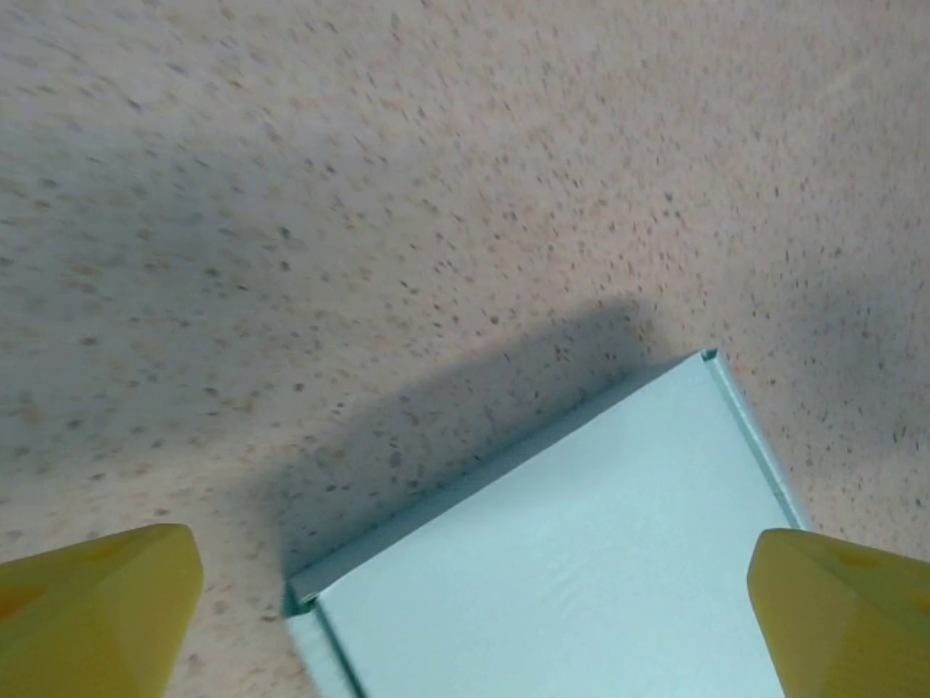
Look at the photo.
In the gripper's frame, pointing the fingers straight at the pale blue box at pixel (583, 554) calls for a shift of 3.1 cm to the right and 5.2 cm down.
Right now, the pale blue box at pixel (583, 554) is 7.8 cm from the gripper tips.
